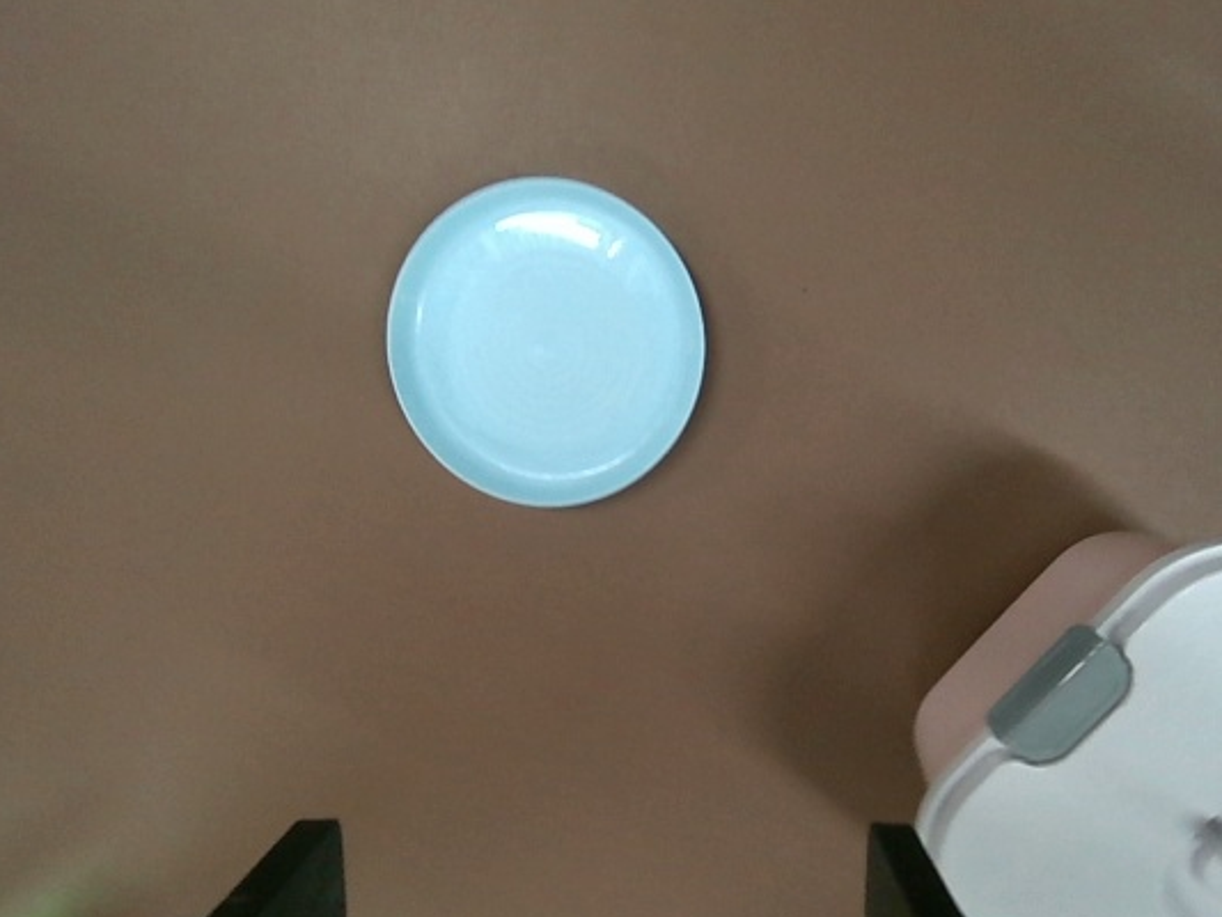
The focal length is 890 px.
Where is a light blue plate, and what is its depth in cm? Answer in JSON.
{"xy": [544, 308], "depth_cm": 51.8}
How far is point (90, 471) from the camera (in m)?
0.567
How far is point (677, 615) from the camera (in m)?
0.564
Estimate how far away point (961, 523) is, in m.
0.538
